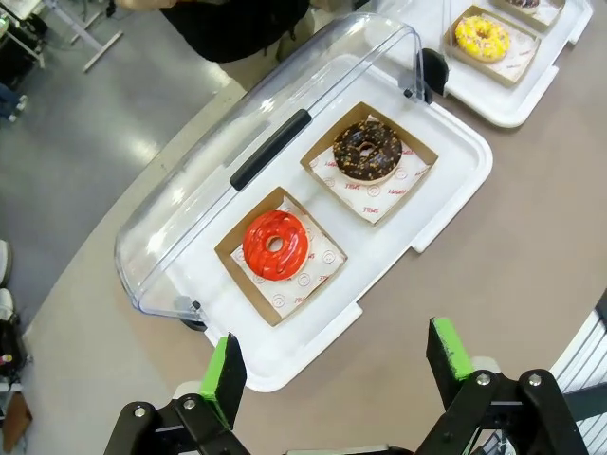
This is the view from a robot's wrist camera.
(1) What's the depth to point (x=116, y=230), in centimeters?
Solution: The depth is 172.8cm.
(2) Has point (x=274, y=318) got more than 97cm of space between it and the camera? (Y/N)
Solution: N
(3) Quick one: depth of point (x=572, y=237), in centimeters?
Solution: About 37.2cm from the camera.
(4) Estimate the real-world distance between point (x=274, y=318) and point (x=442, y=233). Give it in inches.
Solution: roughly 9.7in
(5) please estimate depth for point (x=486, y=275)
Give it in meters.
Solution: About 0.398m from the camera.
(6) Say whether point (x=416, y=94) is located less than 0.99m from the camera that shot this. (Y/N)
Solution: Y
